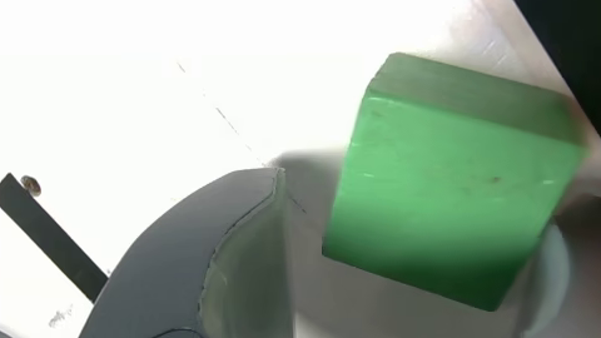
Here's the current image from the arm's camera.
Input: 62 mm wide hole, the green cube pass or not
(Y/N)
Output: Y
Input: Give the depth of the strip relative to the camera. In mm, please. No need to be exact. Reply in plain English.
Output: It's 202 mm away.
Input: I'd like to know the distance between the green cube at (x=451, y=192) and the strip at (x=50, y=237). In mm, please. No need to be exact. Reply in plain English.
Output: Close to 167 mm.
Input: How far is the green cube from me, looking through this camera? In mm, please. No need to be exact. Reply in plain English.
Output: About 96 mm.
